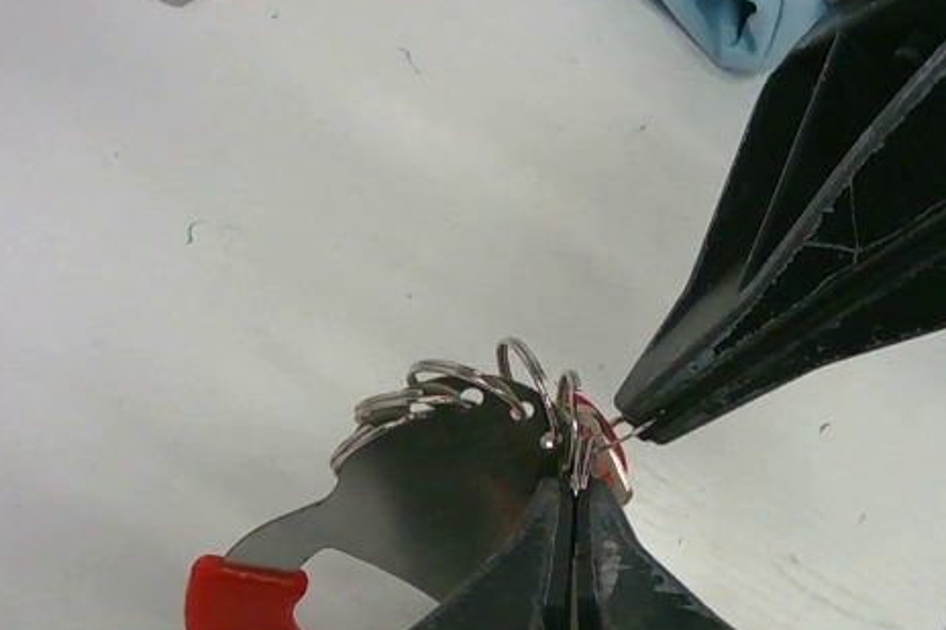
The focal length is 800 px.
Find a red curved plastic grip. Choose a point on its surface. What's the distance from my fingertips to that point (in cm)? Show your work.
Where the fingertips would meet: at (574, 495), depth ≈ 14.9 cm
Red curved plastic grip: at (233, 598), depth ≈ 14.1 cm
Ahead = object depth - fingertip depth = 14.1 - 14.9 = -0.8 cm
Right of the fingertips ≈ -6.1 cm
Down from the fingertips ≈ 1.8 cm
Total distance = sqrt(ahead^2 + right^2 + down^2) = sqrt((-0.8)^2 + (-6.1)^2 + 1.8^2) = 6.4 cm
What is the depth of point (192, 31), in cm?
31.7
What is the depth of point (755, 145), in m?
0.158
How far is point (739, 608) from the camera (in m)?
0.269
